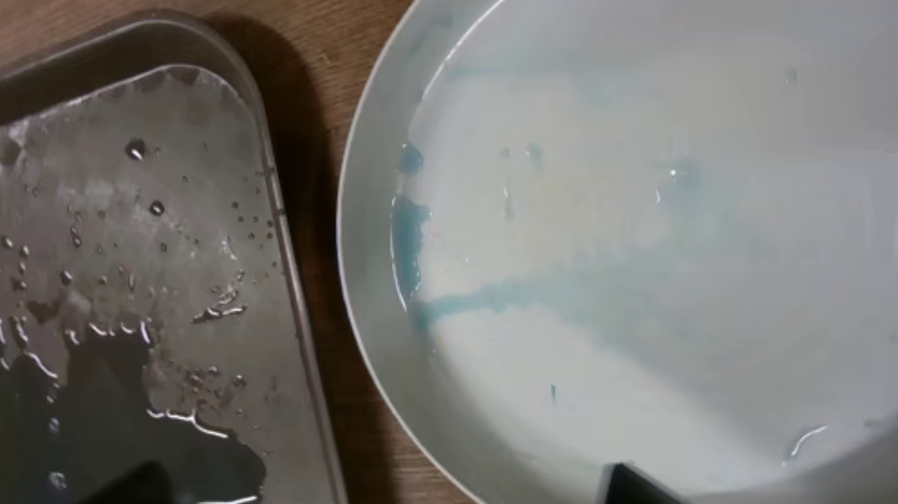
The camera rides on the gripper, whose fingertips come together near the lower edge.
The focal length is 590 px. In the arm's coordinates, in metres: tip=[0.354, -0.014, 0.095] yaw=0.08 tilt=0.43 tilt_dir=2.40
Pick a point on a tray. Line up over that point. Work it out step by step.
Tray: pixel (29, 224)
Spot straight below the gripper: (478, 350)
Error right in the picture ~ -0.194 m
Error up in the picture ~ 0.038 m
Picture right, in the arm's axes = (cos(yaw), sin(yaw)) = (cos(0.08), sin(0.08)) = (0.997, 0.080)
Picture up, in the arm's axes = (-sin(yaw), cos(yaw)) = (-0.080, 0.997)
Move = error right * picture right + error up * picture up = -0.194 * (0.997, 0.080) + 0.038 * (-0.080, 0.997) = (-0.196, 0.022) m
Goal = tip + move = (0.354, -0.014) + (-0.196, 0.022) = (0.158, 0.008) m
Distance to move = sqrt((-0.196)**2 + 0.022**2) = 0.197 m
Lined up before moving (within 0.02 m)? 0.197 >= 0.02, so no
